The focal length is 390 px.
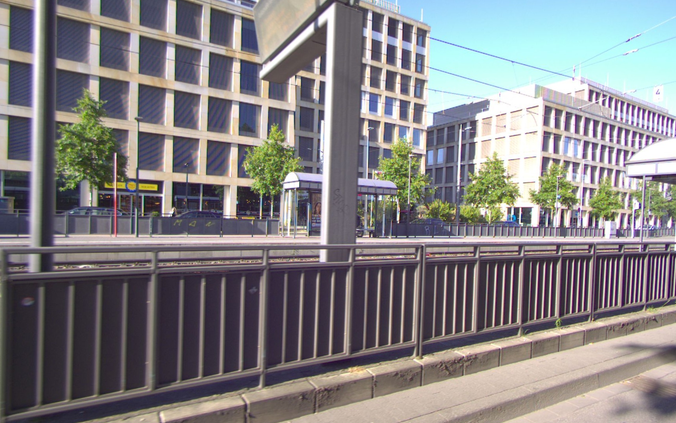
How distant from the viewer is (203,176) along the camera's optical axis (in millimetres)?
34116

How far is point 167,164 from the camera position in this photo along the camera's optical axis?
1282 inches

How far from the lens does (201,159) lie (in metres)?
34.1

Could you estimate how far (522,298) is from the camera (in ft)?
13.6

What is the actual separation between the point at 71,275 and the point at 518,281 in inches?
347

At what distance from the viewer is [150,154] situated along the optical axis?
32.2 metres

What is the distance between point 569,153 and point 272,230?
201ft

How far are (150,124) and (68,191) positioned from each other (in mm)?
7890

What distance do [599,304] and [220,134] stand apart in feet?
111

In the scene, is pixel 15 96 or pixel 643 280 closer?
pixel 15 96

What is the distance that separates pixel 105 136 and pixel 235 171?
12.9 meters

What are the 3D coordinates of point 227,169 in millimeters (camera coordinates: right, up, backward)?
(-10133, 3717, -35432)

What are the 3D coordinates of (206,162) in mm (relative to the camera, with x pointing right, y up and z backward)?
(-11763, 4207, -34589)

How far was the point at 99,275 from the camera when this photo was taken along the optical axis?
339 inches

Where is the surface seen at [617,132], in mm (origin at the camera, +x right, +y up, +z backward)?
(51259, 13922, -71585)

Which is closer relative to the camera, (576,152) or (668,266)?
(668,266)

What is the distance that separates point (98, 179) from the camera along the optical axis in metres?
25.3

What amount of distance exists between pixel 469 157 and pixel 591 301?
68740 millimetres

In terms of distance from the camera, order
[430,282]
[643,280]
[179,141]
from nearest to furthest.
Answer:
[430,282] → [643,280] → [179,141]

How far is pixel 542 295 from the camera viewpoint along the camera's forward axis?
433 centimetres

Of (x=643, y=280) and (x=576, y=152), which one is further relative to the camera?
(x=576, y=152)

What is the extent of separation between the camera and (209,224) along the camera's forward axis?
671 inches

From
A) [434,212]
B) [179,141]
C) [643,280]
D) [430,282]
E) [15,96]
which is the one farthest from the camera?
[434,212]
